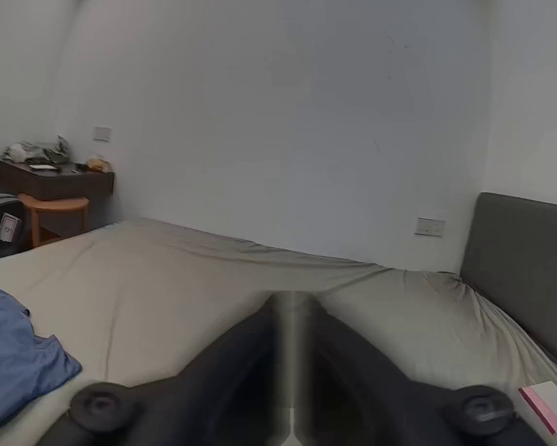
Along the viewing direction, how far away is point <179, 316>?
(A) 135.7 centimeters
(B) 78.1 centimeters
(B)
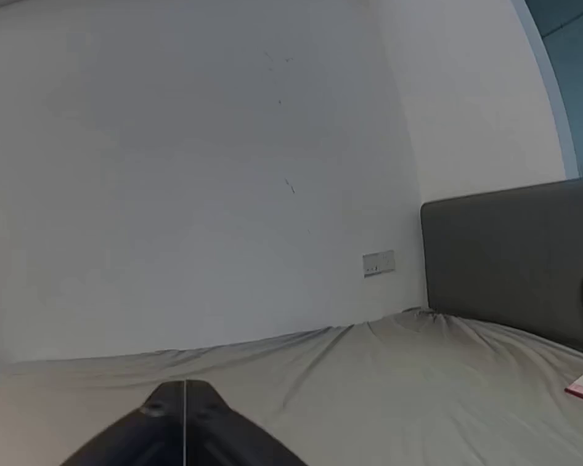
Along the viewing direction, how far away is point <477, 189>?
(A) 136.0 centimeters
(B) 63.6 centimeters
(A)
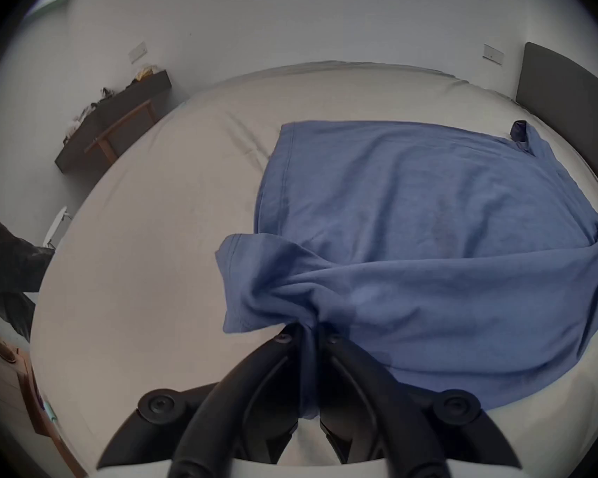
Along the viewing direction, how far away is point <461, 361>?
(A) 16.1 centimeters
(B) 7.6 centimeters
(B)
